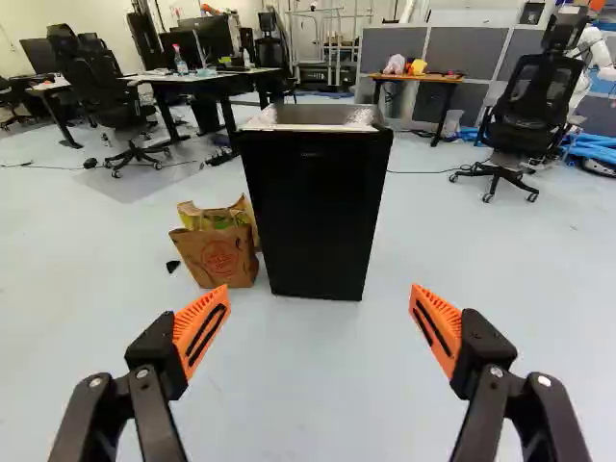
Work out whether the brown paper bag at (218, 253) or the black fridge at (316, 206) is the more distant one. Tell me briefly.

The brown paper bag is more distant.

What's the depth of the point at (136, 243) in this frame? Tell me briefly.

About 57.3 in.

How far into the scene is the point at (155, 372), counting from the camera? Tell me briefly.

Roughly 4.1 in from the viewpoint.

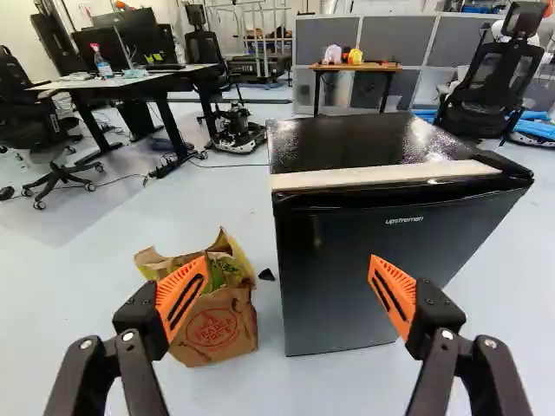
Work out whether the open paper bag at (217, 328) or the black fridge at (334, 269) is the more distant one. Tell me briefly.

The open paper bag is more distant.

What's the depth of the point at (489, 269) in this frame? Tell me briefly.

About 42.4 in.

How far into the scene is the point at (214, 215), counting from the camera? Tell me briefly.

Roughly 57.6 in from the viewpoint.

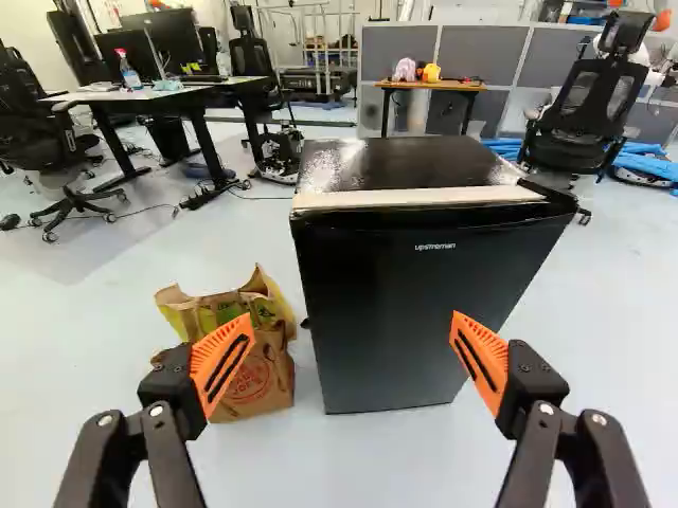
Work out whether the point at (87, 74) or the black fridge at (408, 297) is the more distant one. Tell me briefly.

The point at (87, 74) is more distant.

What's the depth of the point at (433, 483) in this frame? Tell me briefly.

About 28.3 in.

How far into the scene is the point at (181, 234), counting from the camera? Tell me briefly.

Roughly 66.3 in from the viewpoint.

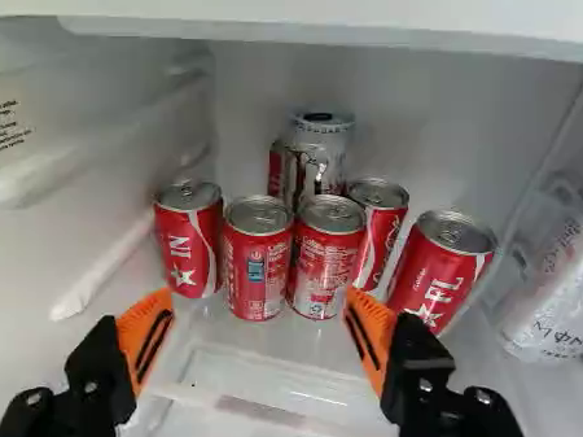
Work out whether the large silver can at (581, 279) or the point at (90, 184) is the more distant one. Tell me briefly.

The large silver can at (581, 279) is more distant.

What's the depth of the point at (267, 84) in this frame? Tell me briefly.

About 14.0 in.

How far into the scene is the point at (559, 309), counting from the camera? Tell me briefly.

Roughly 9.4 in from the viewpoint.

